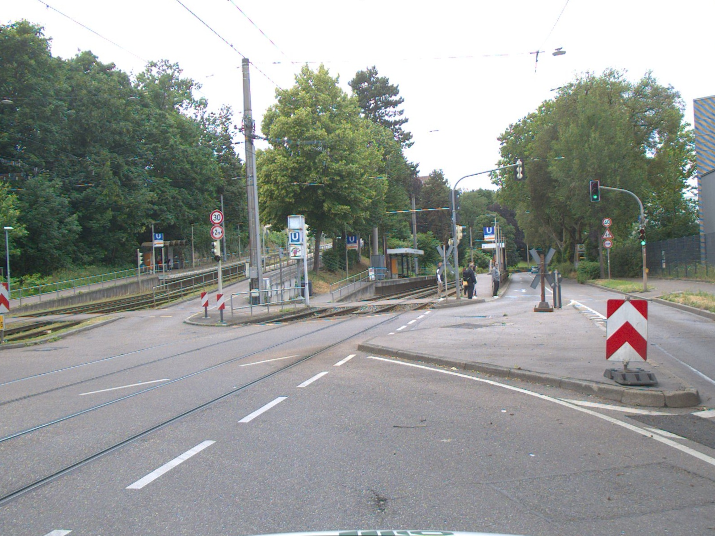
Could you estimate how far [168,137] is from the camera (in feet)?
226

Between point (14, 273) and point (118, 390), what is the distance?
44761 millimetres

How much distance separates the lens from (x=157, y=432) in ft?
24.3

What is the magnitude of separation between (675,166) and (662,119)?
29.8 feet

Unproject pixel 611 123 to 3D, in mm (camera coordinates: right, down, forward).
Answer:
(18678, -10076, 52872)

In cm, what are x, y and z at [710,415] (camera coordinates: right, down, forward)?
(372, 148, 759)

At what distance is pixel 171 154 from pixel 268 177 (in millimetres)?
25653

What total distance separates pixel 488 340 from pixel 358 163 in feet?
110

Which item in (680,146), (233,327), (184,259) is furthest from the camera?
(184,259)

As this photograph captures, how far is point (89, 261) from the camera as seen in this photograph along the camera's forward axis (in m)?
56.3

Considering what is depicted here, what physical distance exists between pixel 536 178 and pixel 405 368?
53532mm

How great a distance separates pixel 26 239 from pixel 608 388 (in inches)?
1915

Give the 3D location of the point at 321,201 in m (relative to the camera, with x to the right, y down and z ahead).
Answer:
(-2.38, -4.22, 47.70)

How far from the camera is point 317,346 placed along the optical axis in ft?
50.2

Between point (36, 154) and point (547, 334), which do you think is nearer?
point (547, 334)

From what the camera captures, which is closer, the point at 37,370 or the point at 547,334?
the point at 37,370

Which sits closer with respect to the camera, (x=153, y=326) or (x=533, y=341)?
(x=533, y=341)

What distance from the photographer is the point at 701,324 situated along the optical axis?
19092mm

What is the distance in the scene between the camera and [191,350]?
1646cm

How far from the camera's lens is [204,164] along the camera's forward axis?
242 feet

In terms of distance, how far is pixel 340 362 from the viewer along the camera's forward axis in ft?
40.8

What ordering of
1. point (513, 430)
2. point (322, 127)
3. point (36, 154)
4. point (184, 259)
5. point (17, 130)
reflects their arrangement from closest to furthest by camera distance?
point (513, 430) < point (322, 127) < point (17, 130) < point (36, 154) < point (184, 259)

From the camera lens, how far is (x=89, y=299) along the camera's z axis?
4554 centimetres
